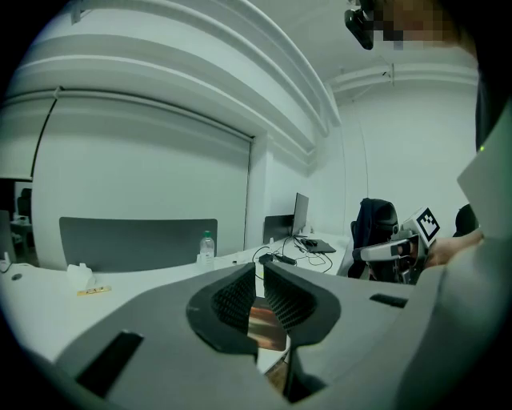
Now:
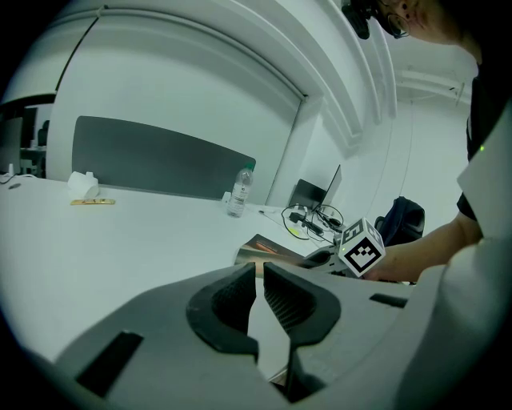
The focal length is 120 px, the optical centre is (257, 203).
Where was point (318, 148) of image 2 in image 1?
[277, 181]
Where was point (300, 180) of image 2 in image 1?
[266, 217]
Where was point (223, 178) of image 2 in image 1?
[192, 244]
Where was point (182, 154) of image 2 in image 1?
[152, 236]
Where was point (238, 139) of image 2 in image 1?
[200, 199]
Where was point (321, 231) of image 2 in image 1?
[293, 261]
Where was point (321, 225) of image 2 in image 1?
[295, 253]
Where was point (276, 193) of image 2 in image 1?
[250, 233]
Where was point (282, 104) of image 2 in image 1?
[232, 153]
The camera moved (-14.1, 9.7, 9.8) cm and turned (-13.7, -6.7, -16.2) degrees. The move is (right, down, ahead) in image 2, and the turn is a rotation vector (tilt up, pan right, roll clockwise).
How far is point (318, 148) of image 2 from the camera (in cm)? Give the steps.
Same point in image 1: (277, 181)
Lens distortion: too large to triangulate
Depth ≈ 101.2 cm
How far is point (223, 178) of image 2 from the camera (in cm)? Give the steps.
Same point in image 1: (192, 244)
Lens distortion: too large to triangulate
Depth ≈ 55.2 cm
